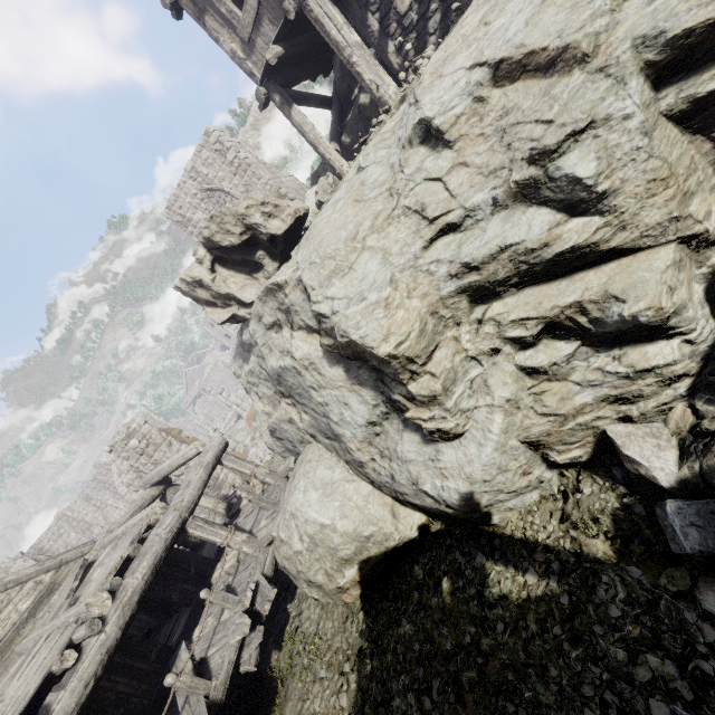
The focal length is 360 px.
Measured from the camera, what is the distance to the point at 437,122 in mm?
4961

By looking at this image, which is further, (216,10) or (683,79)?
(216,10)

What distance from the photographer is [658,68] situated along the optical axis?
3664 millimetres

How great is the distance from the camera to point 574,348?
4.70m

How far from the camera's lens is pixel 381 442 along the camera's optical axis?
275 inches

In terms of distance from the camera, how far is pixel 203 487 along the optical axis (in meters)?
9.59

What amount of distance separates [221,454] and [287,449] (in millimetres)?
1967

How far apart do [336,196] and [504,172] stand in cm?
351

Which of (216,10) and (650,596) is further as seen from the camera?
(216,10)

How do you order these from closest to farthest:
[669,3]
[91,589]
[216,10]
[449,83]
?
[669,3], [449,83], [91,589], [216,10]

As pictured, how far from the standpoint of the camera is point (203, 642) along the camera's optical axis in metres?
7.74

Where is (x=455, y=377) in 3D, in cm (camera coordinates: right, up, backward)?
(143, -29, -523)

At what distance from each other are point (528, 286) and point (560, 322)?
613 mm

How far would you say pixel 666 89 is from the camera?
12.4ft

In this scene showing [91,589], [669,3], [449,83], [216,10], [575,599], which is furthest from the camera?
[216,10]

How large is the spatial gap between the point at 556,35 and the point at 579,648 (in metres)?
7.03

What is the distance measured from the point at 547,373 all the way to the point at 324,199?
22.1 ft

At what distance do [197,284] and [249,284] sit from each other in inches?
60.1

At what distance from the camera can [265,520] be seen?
33.3 ft

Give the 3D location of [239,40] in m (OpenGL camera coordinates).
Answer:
(-2.96, 7.96, -8.98)

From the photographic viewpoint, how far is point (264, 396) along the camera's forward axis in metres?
11.3

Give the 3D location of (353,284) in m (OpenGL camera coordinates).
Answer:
(-0.06, 1.14, -5.57)

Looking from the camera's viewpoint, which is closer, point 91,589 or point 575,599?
point 575,599
